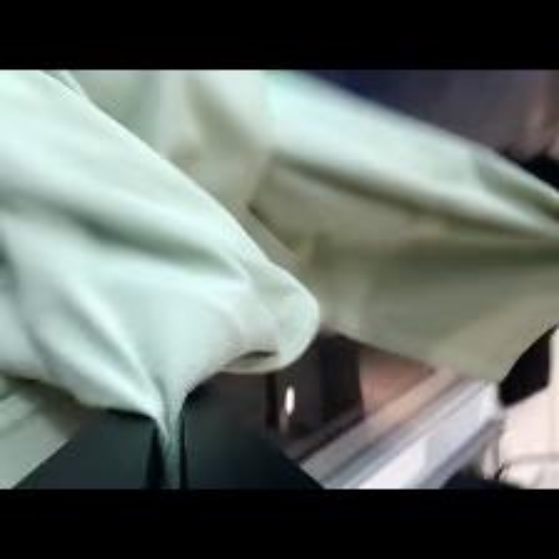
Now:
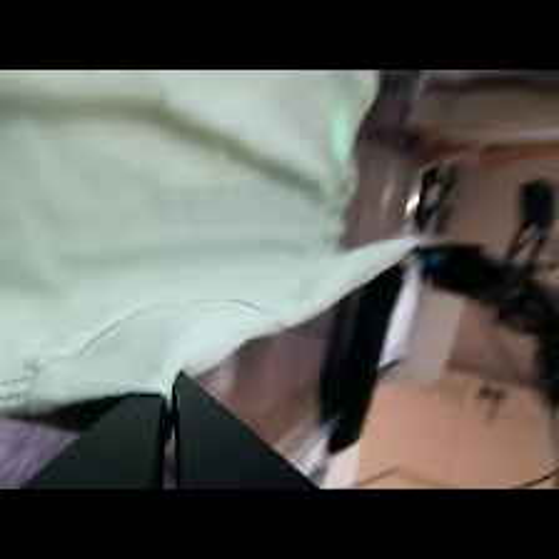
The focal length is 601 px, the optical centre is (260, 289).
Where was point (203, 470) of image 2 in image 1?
on the gripper
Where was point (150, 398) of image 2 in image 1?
on the gripper
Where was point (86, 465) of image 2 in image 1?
on the gripper
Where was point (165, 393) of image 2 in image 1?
on the gripper
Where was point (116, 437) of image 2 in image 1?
on the gripper
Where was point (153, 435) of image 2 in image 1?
on the gripper
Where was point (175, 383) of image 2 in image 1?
on the gripper
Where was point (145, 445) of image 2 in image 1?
on the gripper
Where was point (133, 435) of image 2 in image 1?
on the gripper
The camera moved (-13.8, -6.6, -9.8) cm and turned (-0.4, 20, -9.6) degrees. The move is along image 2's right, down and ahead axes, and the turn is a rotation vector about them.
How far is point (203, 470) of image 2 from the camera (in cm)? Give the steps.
Same point in image 1: it moves with the camera, so can't triangulate
Estimated depth ≈ 10.6 cm
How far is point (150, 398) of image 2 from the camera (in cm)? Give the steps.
Same point in image 1: it moves with the camera, so can't triangulate
Estimated depth ≈ 13.9 cm
